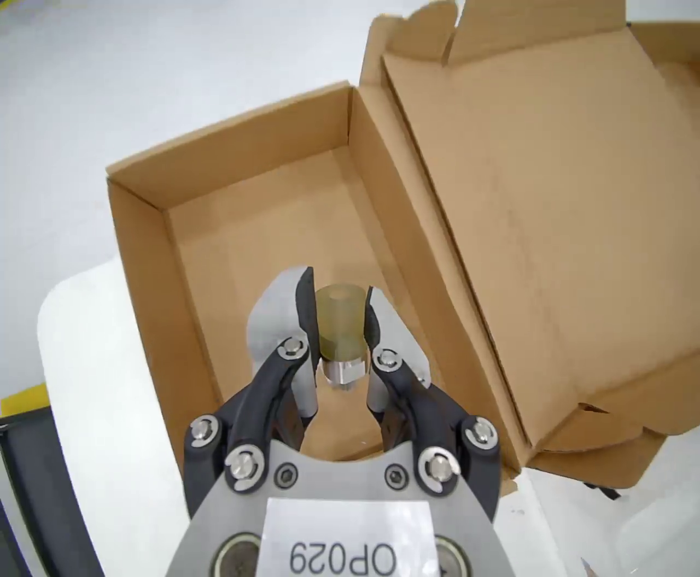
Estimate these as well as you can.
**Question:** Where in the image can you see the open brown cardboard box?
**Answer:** [229, 141]

